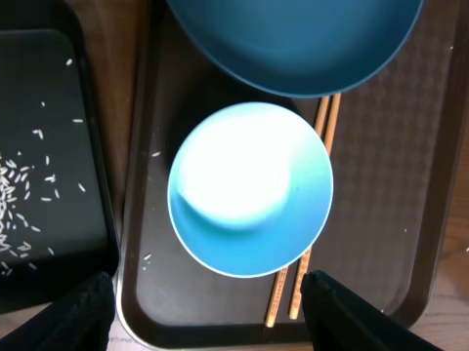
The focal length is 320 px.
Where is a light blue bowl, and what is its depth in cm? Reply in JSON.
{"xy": [249, 193], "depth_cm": 26.1}
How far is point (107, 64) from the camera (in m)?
0.228
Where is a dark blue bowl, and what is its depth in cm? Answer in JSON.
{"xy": [302, 48], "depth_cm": 25.4}
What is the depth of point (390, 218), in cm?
30.4
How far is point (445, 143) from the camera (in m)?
0.308
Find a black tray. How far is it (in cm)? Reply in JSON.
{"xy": [11, 40], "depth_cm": 20.8}
